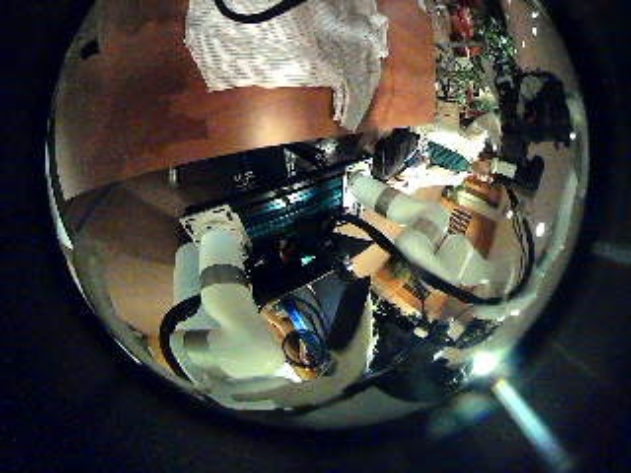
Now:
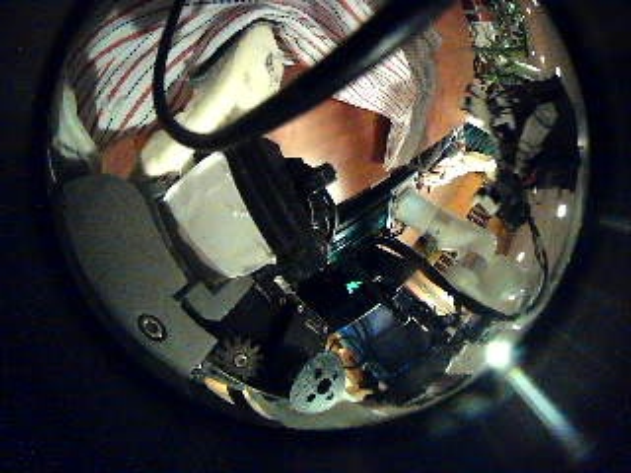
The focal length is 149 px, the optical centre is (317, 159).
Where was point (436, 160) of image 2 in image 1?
[400, 169]
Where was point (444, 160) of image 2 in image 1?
[407, 170]
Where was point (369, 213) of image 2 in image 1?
[323, 183]
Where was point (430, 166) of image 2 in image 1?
[393, 172]
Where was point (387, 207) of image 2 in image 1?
[342, 183]
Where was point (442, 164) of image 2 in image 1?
[406, 173]
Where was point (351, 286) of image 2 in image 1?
[306, 261]
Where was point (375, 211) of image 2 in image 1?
[329, 183]
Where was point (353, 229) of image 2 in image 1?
[309, 194]
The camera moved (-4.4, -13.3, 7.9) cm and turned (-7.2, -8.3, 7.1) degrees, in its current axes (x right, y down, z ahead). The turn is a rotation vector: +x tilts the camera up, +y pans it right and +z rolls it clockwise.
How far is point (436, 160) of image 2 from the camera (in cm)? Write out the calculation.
Match in image 1: (400, 169)
Lens distortion: too large to triangulate
Depth by eye ≈ 75.0 cm
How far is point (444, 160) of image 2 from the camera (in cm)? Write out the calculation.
Match in image 1: (407, 170)
Lens distortion: too large to triangulate
Depth by eye ≈ 72.4 cm
